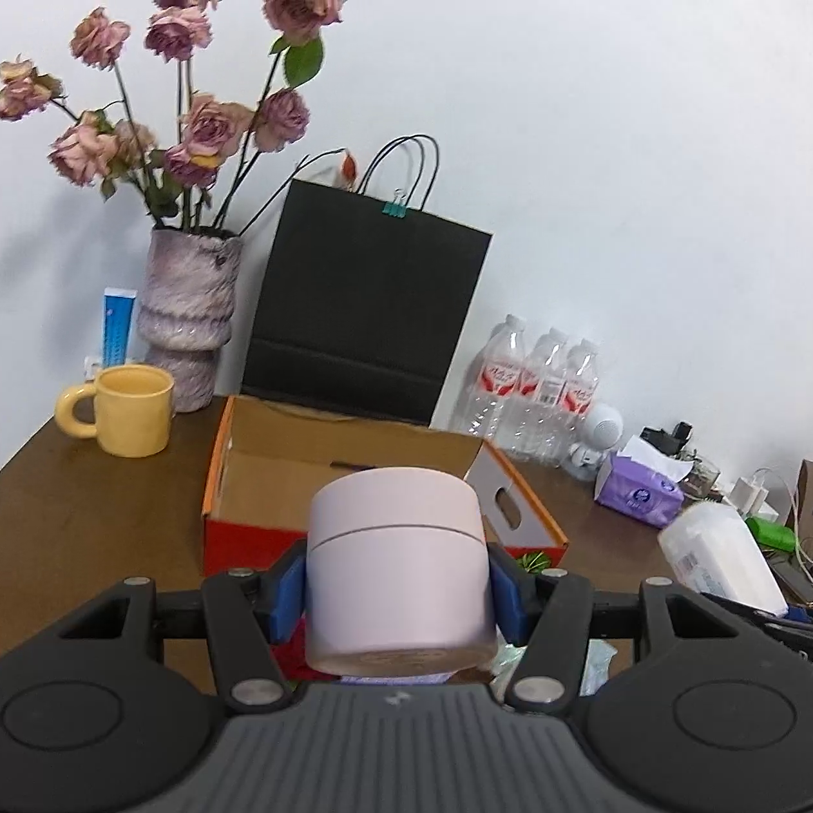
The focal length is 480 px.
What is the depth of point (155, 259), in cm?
50.5
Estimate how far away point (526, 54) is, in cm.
53.4
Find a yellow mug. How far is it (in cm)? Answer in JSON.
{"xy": [130, 397], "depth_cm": 44.8}
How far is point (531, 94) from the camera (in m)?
0.57
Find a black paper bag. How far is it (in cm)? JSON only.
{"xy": [366, 295], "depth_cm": 56.0}
